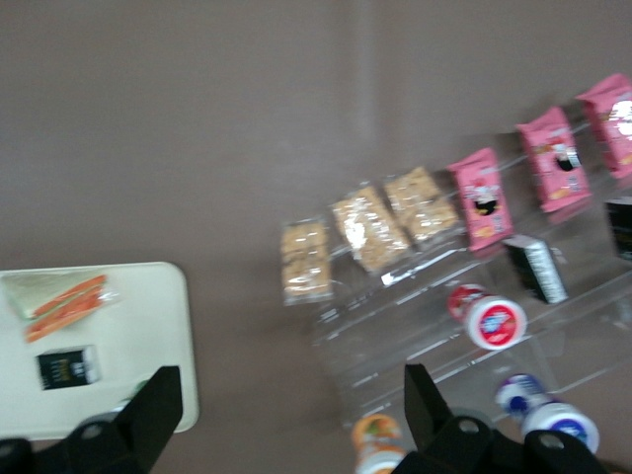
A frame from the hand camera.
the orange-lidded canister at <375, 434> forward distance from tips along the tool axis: 9 inches.
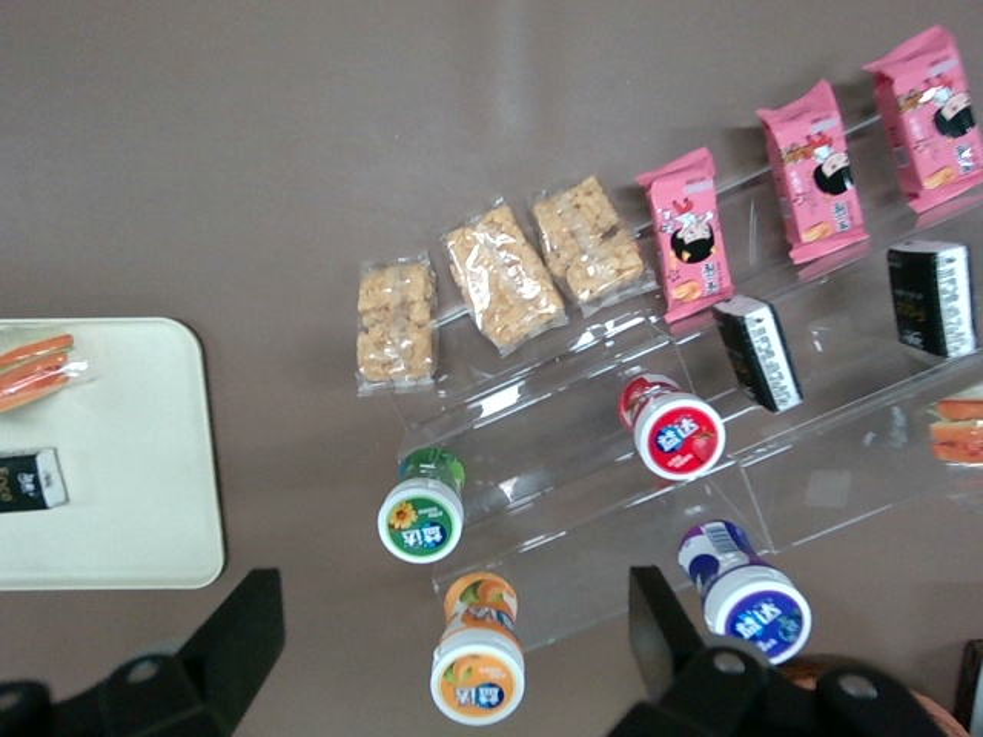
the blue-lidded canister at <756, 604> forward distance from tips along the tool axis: 7 inches.
